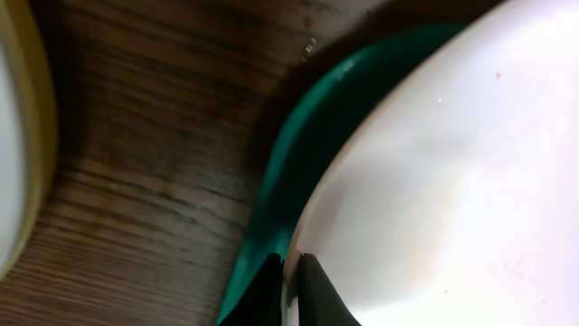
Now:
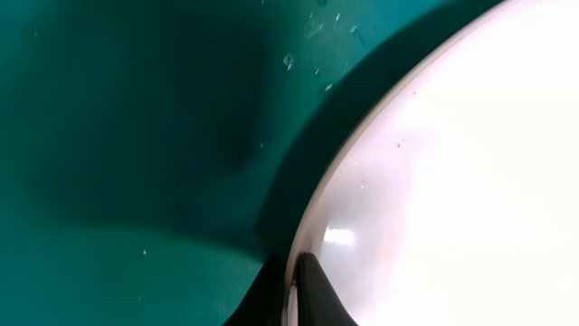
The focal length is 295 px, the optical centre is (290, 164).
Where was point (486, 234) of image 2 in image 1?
out of view
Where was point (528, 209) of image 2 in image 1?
out of view
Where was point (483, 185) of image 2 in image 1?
out of view
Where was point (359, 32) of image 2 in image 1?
out of view
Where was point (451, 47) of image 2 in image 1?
out of view
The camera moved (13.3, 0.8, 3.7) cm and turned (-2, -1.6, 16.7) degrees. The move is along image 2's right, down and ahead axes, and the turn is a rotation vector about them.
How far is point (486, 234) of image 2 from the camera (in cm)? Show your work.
Same point in image 1: out of view, so can't triangulate
Estimated depth ≈ 11.3 cm
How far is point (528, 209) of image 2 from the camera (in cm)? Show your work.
Same point in image 1: out of view, so can't triangulate
Estimated depth ≈ 11.0 cm
